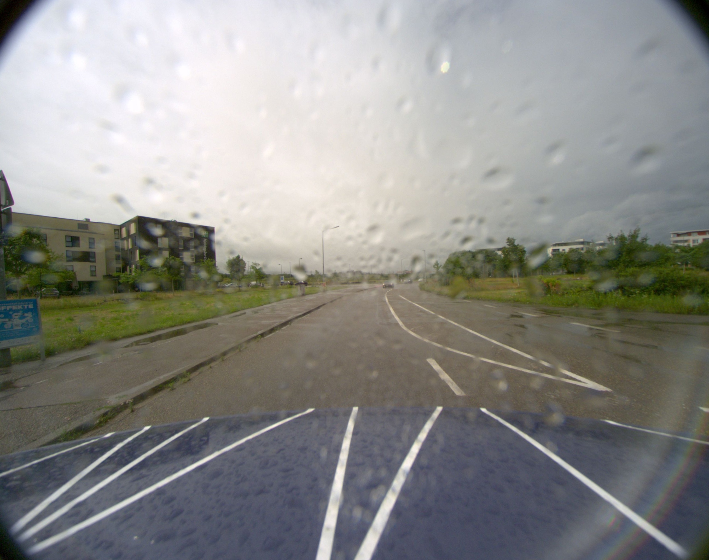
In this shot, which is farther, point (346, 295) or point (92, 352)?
point (346, 295)

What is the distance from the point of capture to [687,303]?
34.2 ft

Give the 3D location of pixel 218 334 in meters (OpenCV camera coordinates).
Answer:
(-4.30, 1.61, 7.77)

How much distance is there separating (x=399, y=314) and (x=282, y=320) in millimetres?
5572

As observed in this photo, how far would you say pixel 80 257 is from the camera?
52009 mm

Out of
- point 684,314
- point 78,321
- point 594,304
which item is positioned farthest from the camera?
point 594,304

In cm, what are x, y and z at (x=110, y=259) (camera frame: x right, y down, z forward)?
(-5712, -542, 5784)

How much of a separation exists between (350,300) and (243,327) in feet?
38.1

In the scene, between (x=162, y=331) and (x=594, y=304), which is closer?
(x=162, y=331)

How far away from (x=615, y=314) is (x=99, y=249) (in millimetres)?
80807

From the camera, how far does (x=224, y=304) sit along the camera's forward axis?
17.9 m

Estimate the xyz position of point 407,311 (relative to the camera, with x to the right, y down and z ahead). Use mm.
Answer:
(2723, 1527, 13040)

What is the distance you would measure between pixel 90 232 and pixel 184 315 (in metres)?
66.6

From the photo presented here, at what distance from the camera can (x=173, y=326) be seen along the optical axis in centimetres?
894

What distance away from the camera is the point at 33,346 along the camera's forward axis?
16.1 feet

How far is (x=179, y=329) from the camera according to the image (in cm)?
885

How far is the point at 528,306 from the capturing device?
1471 cm

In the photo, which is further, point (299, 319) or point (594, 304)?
point (594, 304)

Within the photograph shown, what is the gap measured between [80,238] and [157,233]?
14245mm

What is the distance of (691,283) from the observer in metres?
11.2

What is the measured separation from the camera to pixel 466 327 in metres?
8.80

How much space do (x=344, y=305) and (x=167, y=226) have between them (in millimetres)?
59849

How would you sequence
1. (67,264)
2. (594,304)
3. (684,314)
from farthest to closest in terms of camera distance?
(67,264) > (594,304) > (684,314)
